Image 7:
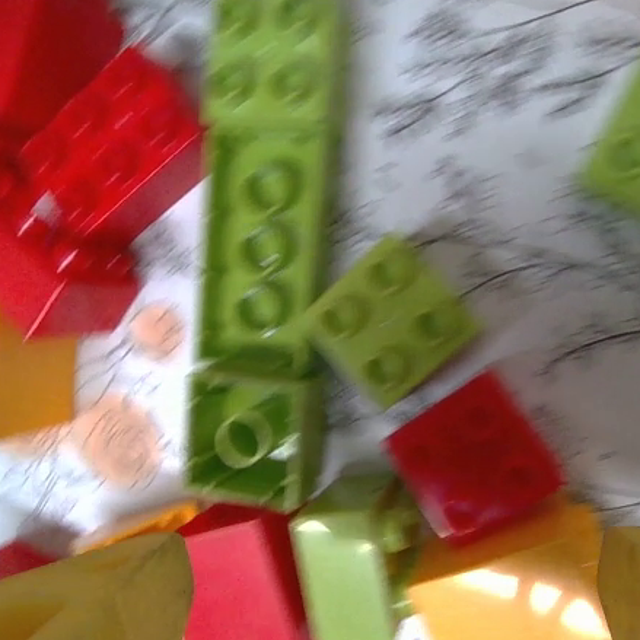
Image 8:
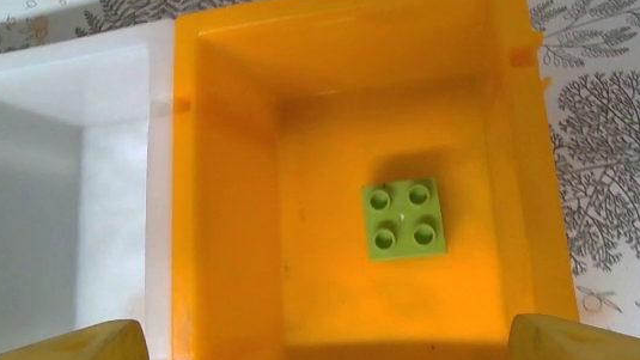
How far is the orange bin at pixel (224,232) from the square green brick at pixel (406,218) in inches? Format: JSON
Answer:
{"estimate_in": 2.9}
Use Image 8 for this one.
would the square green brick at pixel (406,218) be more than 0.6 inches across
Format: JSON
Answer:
{"estimate": true}
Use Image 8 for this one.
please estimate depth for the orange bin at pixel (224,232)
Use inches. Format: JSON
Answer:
{"estimate_in": 6.7}
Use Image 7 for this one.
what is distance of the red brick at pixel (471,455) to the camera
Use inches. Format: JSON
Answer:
{"estimate_in": 5.3}
